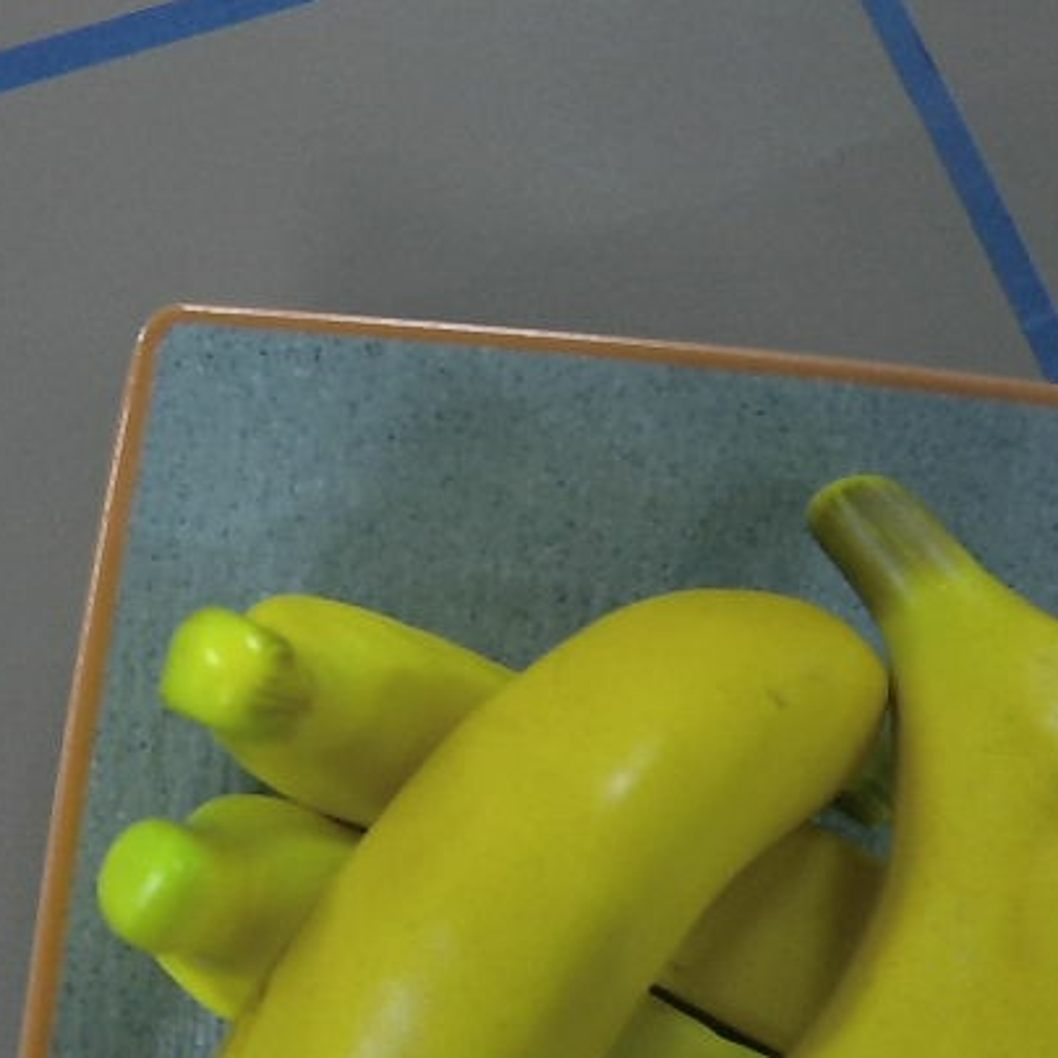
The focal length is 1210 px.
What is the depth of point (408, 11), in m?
0.295
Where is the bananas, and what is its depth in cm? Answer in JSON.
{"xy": [636, 868], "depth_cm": 13.6}
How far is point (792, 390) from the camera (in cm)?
22.2
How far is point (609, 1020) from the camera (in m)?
0.136
